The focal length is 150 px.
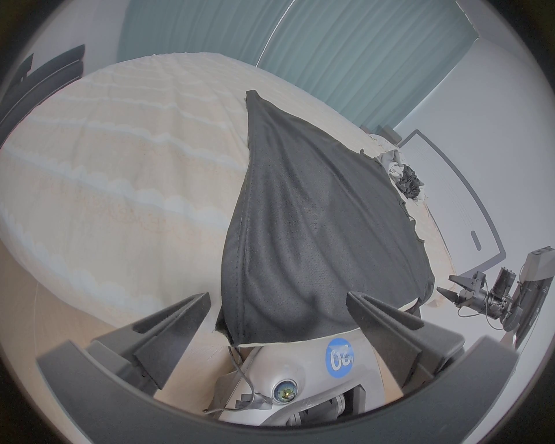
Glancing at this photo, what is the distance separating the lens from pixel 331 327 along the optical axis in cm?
12.2

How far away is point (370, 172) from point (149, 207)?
50.8 centimetres

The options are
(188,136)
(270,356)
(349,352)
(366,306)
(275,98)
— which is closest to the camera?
(366,306)

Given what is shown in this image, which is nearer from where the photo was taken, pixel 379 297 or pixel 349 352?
pixel 379 297

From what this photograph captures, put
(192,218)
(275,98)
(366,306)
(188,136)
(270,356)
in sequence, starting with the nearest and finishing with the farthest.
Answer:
(366,306) < (192,218) < (188,136) < (270,356) < (275,98)

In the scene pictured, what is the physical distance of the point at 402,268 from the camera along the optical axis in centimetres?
22.5

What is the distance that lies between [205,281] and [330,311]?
115 mm

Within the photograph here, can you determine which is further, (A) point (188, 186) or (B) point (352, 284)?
(B) point (352, 284)

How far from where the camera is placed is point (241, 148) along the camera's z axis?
18.2 cm

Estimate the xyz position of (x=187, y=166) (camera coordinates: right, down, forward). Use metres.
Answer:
(-0.087, -0.054, 0.128)

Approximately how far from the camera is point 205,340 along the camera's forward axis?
0.285 feet

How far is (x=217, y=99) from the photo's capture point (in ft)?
0.74

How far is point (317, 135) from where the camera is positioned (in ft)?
1.05

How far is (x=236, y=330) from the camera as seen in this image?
0.09 meters

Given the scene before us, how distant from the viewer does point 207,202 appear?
0.401ft

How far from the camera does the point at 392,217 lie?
1.016ft

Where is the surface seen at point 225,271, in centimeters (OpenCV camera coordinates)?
(-3.7, 3.6, 10.3)

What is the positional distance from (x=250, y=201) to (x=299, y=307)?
0.10 m

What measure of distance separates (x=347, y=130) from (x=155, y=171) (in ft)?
2.93

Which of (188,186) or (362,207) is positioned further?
(362,207)

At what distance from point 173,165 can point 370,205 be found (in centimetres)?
31.3

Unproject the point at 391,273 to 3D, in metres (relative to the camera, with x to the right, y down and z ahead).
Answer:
(0.186, 0.083, 0.201)

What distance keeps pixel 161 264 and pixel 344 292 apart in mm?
167
